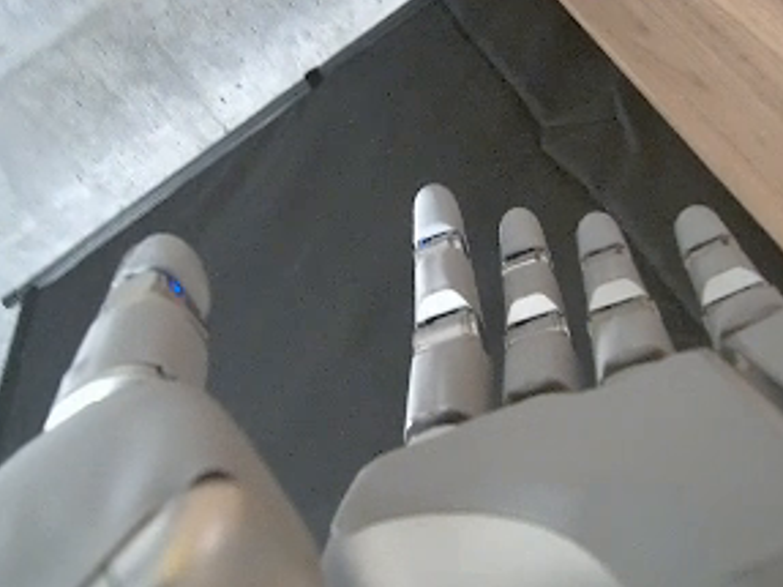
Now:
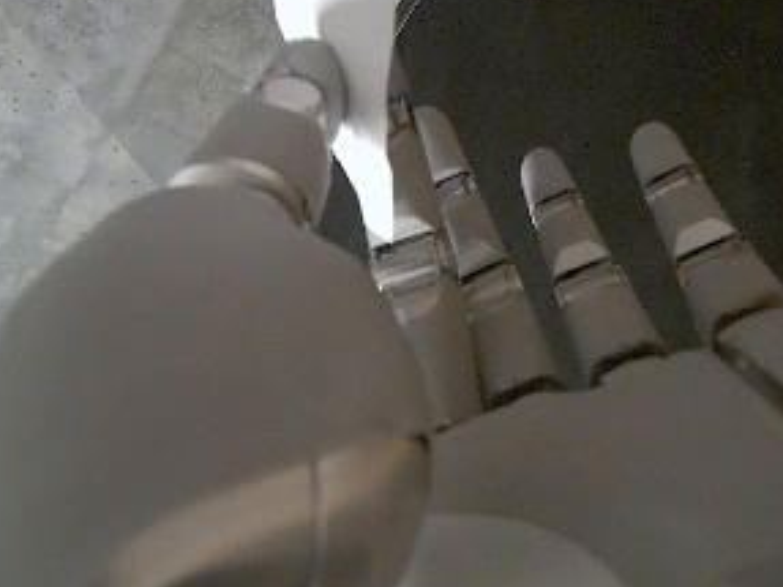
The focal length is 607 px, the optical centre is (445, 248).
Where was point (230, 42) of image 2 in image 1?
[119, 63]
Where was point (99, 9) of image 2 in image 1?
out of view
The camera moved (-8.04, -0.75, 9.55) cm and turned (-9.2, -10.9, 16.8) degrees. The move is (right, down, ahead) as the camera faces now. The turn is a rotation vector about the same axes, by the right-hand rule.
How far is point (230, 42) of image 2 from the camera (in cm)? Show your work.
Match in image 1: (119, 63)
Lens distortion: small, but non-square pixels can throw off triangulation
Depth by eye: about 83.0 cm
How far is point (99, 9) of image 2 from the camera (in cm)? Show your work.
Match in image 1: out of view, so can't triangulate
Depth by eye: about 74.3 cm
